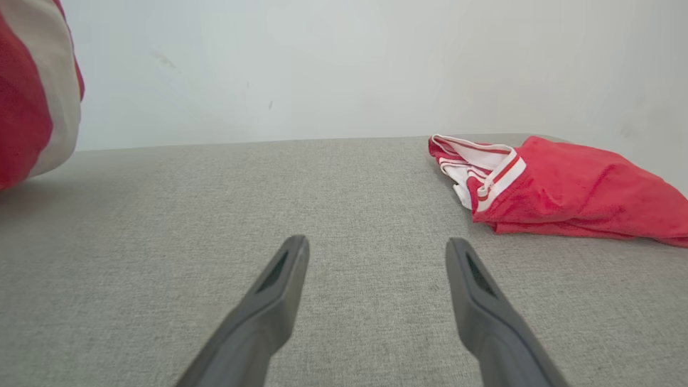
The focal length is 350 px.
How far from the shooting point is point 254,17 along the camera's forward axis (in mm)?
571

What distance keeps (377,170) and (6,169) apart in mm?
296

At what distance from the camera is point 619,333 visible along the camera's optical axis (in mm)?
190

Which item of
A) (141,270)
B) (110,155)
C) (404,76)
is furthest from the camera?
(404,76)

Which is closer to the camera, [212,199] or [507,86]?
[212,199]

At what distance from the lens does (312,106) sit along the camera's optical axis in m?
0.645

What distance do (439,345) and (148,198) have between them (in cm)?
26.7

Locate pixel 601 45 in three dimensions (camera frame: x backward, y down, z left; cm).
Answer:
(-60.2, -27.9, -48.3)

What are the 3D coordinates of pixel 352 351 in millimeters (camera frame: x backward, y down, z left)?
(-188, 85, -5)

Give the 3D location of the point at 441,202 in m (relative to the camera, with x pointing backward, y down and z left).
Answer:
(-0.298, 0.008, -0.085)

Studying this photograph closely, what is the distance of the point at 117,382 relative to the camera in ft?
0.594

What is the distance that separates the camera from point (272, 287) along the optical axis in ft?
0.283

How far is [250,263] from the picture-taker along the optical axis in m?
0.242

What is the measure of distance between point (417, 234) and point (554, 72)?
0.562m

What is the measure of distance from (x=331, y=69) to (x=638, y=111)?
0.650 m

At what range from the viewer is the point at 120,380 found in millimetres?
182

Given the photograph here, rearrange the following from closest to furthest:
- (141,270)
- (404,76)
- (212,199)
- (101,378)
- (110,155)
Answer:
(101,378), (141,270), (212,199), (110,155), (404,76)

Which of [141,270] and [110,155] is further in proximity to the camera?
[110,155]

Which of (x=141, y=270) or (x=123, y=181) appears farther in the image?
(x=123, y=181)

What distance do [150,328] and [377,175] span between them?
0.725 ft

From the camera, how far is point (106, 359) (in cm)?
19.0

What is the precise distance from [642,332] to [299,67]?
57.7 cm

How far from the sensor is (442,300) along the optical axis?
212mm
